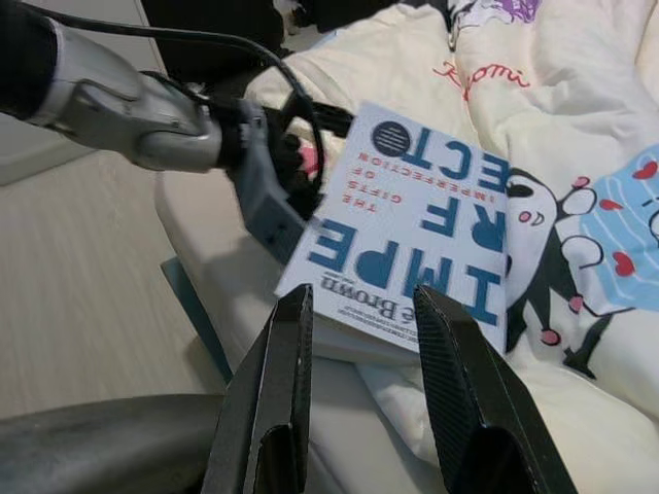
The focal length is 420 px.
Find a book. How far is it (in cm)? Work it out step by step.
Position in the image: (410, 215)
Opposite edges: (324, 199), (504, 275)
Apparent size = sqrt((504 - 324)^2 + (275 - 199)^2) = 195 px
True size ≈ 12.3 cm
Distance = focal length * true size / apparent size = 420 * 12.3 / 195 = 26.5 cm
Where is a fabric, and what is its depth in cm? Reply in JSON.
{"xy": [546, 84], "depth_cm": 41.9}
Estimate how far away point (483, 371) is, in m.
0.076
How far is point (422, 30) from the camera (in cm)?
51.9
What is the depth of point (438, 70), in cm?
44.5
